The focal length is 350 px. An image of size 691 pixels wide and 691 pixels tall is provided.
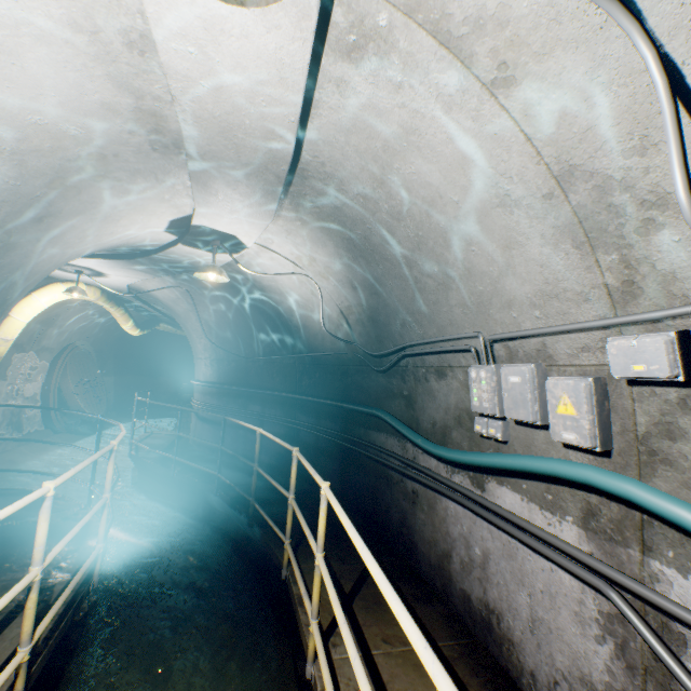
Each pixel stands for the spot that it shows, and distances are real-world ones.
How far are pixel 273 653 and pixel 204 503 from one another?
3.36 meters

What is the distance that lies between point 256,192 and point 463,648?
4302 mm

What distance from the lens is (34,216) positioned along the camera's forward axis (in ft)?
9.72

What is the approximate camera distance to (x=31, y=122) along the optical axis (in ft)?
7.28

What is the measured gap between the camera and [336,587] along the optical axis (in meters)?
3.39

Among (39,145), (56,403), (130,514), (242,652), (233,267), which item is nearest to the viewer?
(39,145)

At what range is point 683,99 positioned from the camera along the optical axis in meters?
1.25

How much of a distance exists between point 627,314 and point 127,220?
4585 millimetres

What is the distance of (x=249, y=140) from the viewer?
2572 mm

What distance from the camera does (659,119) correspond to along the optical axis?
1.33 metres

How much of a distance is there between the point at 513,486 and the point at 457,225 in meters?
2.01

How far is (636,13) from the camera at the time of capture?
3.92 feet

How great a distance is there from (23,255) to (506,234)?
4.18m

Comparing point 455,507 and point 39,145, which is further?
point 455,507

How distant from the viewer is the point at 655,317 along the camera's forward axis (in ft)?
5.27

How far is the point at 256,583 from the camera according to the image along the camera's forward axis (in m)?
4.70

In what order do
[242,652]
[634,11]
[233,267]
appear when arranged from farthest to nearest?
[233,267], [242,652], [634,11]

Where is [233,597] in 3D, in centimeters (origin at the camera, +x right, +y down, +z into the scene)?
(-150, 338, 463)

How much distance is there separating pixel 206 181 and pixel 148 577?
5.33 metres

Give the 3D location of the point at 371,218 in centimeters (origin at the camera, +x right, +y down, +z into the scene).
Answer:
(25, -118, 322)

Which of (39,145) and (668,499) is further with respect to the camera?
(39,145)

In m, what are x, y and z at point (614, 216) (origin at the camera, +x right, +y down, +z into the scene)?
(1.28, -0.61, 1.64)
